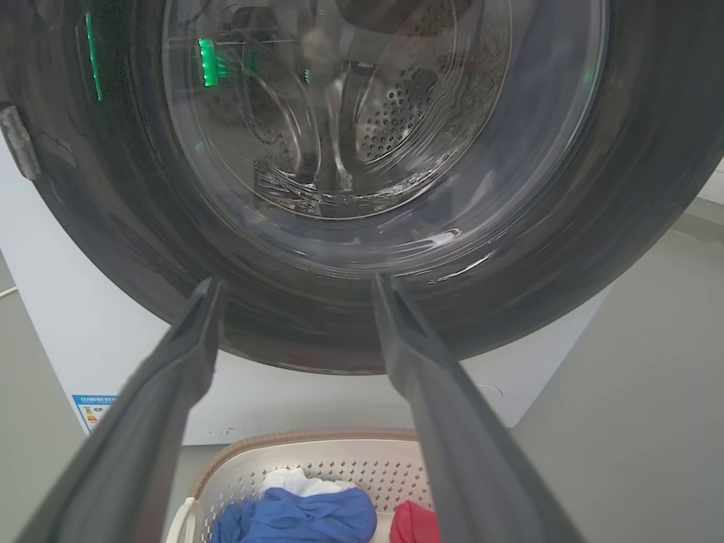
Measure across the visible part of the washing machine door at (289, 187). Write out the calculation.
Physical span: about 47.8 cm
Edges: (35, 187), (701, 187)
Span in pixels = 701 - 35 = 666 px
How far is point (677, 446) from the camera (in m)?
0.584
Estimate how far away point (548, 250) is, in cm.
31.0
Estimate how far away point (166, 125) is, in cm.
26.7
